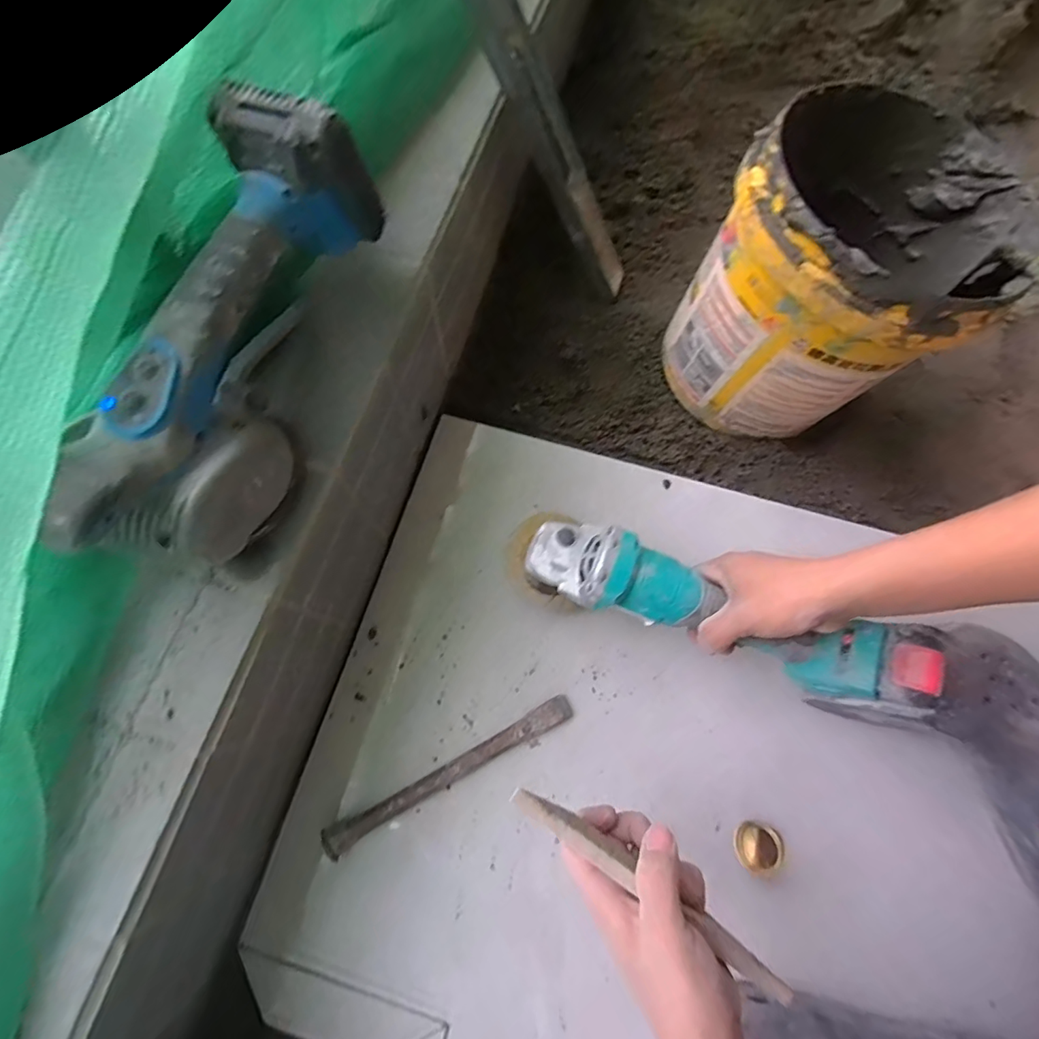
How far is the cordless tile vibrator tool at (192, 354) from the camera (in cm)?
31.5
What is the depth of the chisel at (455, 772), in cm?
46.9
